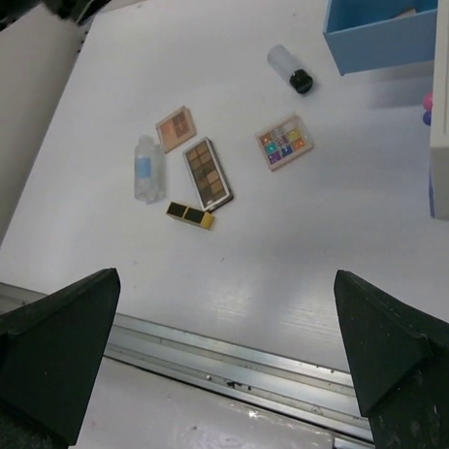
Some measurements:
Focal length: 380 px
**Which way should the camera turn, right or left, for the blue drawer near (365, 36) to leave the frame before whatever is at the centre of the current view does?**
left

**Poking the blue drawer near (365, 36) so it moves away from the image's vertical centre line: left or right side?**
left

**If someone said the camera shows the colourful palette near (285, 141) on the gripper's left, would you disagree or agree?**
disagree

